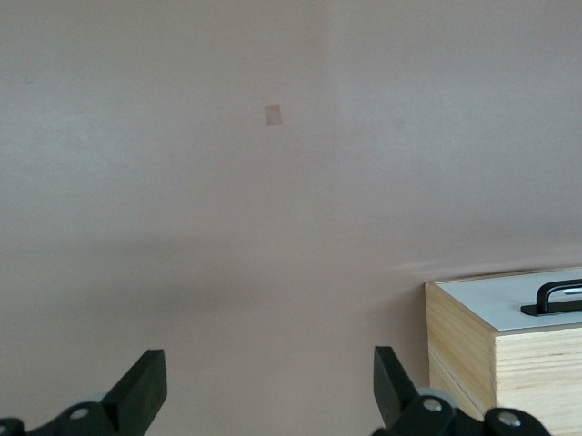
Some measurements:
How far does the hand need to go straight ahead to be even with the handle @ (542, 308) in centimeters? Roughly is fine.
About 26 centimeters, forward only.
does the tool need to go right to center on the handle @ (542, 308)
Yes.
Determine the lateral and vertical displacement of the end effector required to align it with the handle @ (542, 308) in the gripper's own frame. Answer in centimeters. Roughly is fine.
It's 31 centimeters to the right and 7 centimeters down in the gripper's frame.
